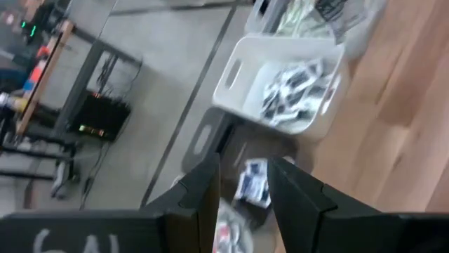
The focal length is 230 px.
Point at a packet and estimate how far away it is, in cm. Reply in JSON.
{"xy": [254, 184], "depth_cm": 38.4}
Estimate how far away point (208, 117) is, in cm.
41.8
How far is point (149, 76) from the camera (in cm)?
261.7
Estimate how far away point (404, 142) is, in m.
0.285
